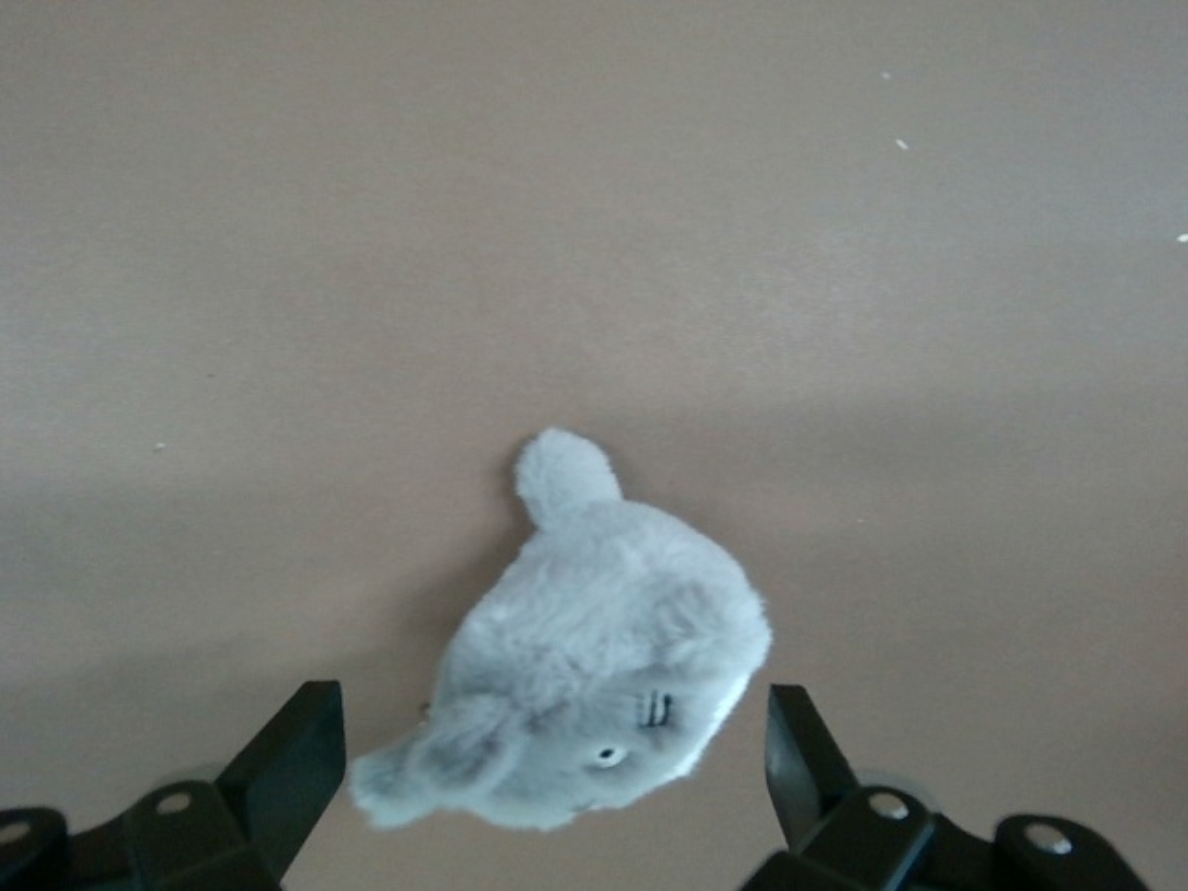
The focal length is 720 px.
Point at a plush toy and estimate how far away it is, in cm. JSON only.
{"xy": [596, 669], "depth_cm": 16.3}
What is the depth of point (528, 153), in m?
0.23
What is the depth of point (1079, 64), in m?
0.28
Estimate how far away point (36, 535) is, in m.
0.20
